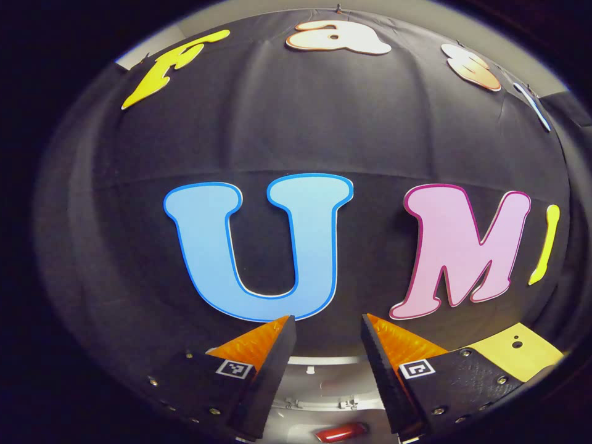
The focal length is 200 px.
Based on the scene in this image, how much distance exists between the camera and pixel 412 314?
0.319 meters

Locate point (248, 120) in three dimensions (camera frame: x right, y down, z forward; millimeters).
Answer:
(-90, -198, 295)

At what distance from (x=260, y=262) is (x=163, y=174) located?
0.279m

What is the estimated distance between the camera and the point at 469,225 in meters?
0.259

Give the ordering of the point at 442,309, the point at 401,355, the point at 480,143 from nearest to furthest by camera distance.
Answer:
the point at 401,355 < the point at 480,143 < the point at 442,309

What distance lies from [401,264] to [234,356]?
0.316m

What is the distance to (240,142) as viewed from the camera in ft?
0.988

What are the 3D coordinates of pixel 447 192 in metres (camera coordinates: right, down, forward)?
(0.253, -0.060, 0.259)

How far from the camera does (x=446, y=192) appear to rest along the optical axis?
25.9 cm

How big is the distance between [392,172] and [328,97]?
0.185 metres

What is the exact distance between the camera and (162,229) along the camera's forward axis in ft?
1.123

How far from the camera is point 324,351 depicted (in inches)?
14.70

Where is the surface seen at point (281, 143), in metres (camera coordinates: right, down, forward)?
(-0.027, -0.141, 0.295)

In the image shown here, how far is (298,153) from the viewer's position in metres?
0.293

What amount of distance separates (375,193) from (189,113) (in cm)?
40.0

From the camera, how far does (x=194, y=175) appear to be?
0.315 metres

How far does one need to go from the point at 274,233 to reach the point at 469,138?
42.3 centimetres

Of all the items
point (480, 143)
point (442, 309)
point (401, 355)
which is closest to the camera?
point (401, 355)

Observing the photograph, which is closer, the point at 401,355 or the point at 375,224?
the point at 401,355

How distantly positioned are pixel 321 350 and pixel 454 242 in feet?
1.306

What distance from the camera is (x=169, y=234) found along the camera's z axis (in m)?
0.342

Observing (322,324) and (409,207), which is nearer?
(409,207)

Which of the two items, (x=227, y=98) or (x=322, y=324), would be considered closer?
(x=227, y=98)
